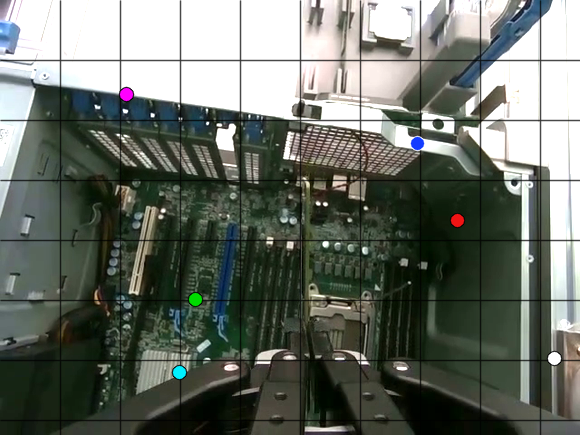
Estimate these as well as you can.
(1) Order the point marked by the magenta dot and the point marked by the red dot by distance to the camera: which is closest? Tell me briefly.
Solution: That's the point marked by the magenta dot.
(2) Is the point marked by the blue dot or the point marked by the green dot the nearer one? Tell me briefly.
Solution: The point marked by the blue dot, by the look of it.
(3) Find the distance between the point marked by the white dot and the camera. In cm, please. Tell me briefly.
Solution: 21.7cm, roughly.
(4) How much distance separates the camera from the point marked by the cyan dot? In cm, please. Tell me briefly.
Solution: The depth is 33.5cm.
